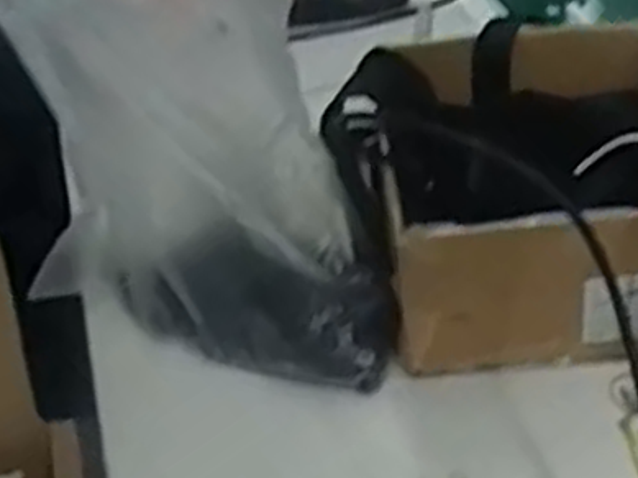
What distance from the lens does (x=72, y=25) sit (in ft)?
2.10

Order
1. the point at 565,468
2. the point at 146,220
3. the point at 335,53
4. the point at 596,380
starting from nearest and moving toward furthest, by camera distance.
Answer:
the point at 565,468, the point at 596,380, the point at 146,220, the point at 335,53

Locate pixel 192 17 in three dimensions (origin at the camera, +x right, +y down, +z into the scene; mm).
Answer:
(-69, -122, 619)

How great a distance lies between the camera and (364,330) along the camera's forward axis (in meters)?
0.60

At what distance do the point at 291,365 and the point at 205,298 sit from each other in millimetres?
70

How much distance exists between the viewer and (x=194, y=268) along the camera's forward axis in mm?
649

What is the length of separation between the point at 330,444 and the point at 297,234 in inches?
4.73

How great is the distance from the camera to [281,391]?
61.4 centimetres

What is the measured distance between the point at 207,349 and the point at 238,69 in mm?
162

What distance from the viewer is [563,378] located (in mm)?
589

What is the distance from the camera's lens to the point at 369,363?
60.2 cm

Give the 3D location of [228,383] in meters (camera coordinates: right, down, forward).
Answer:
(-0.050, 0.082, 0.629)

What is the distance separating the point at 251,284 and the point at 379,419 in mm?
105

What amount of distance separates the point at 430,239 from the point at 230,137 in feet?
0.47

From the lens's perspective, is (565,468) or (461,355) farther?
(461,355)

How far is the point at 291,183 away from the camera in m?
0.62

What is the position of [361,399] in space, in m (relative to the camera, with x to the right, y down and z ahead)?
(0.024, 0.088, 0.604)

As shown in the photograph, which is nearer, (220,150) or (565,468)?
(565,468)

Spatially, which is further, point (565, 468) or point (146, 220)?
point (146, 220)

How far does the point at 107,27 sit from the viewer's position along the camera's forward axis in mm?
639

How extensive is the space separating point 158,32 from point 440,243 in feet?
0.69

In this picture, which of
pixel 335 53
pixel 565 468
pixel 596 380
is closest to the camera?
pixel 565 468

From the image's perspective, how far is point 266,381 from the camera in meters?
0.62
